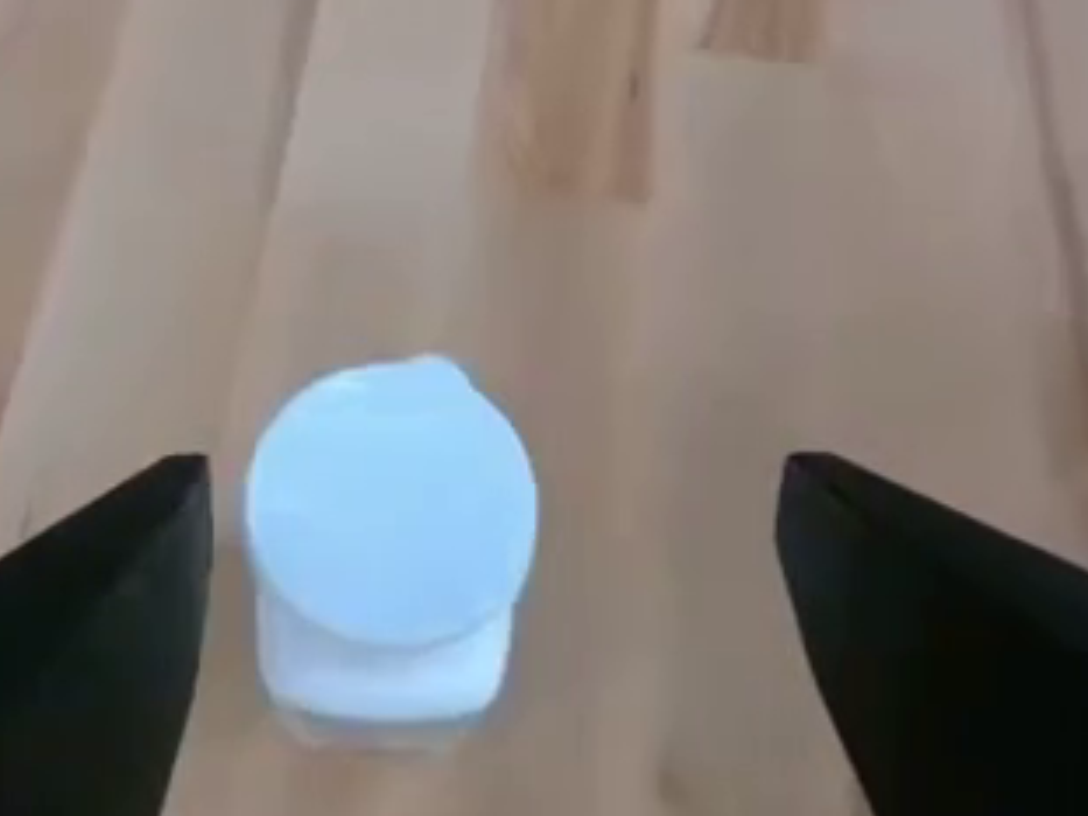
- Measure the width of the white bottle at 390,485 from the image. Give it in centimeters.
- Around 3.6 cm, I'd say.
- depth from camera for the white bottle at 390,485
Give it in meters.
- 0.149 m or so.
